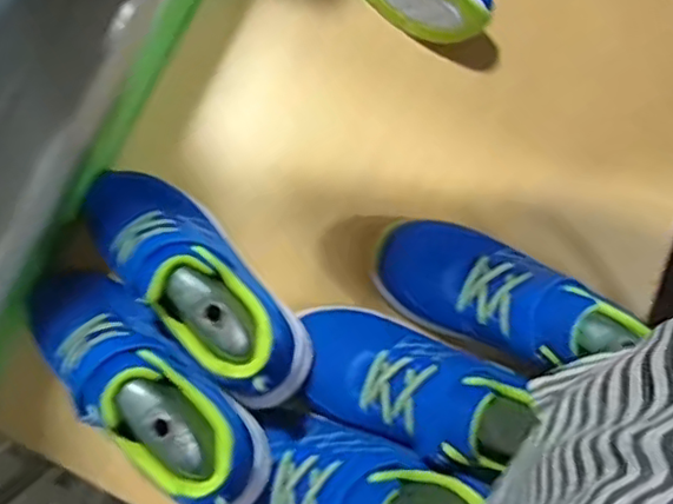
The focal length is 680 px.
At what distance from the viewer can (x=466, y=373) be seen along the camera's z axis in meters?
0.524

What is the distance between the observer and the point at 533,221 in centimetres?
63.1

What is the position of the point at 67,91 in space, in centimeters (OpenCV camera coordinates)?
(-19.8, -11.8, 46.7)

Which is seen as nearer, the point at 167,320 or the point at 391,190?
the point at 167,320

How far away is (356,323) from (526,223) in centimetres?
18.3

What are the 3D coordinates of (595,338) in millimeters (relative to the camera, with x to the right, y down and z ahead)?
(181, 56, 523)

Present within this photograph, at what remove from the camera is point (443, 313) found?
1.859ft

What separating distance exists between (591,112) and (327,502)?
38.9 cm

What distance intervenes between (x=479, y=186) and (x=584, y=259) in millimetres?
109

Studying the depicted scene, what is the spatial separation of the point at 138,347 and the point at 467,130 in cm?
34.7

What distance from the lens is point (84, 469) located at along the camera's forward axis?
0.565 meters

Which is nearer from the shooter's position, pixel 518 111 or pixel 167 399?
pixel 167 399

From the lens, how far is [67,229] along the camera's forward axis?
55.1 cm

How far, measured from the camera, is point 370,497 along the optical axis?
1.642 ft

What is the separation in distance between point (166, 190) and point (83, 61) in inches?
5.31

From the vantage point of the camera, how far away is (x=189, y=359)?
0.505 meters

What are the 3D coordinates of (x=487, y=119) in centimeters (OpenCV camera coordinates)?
(13.6, -12.4, 62.3)

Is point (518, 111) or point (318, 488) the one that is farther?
point (518, 111)

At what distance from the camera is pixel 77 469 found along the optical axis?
564 mm

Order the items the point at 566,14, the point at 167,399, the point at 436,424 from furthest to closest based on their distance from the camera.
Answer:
the point at 566,14
the point at 436,424
the point at 167,399

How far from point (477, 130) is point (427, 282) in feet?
0.511

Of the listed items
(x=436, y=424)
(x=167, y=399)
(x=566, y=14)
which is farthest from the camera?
(x=566, y=14)

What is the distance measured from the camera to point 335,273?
604mm
